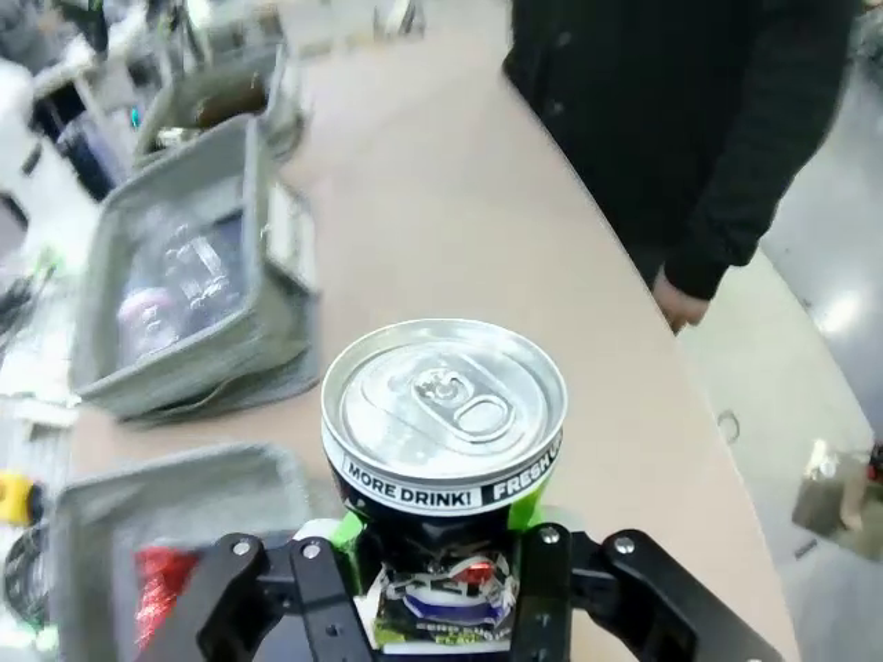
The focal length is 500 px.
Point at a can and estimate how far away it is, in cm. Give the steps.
Position in the image: (443, 410)
Endpoints: (322, 437), (562, 437)
Size in the image = 562 - 322 = 240 px
Actual size ≈ 5.3 cm
Distance = focal length · actual size / size in the image = 500 · 5.3 / 240 = 11.0 cm
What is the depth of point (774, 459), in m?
1.078
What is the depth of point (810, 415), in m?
1.115
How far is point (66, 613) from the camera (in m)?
0.247
